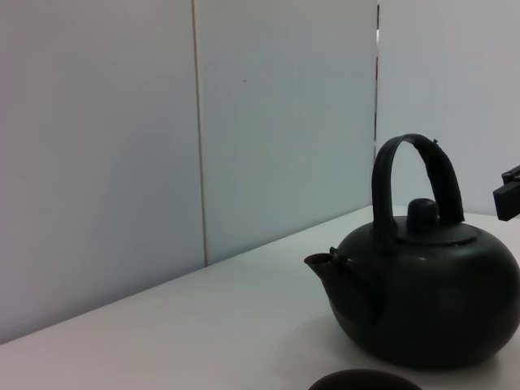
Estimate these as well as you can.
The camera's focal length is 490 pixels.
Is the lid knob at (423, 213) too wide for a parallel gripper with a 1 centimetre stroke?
Yes.

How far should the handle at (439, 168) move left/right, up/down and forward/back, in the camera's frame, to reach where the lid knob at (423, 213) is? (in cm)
Left: 2.1 centimetres, down: 3.3 centimetres, back: 2.6 centimetres.

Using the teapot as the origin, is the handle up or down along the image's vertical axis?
Up.

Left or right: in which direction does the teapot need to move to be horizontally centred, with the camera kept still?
Left.

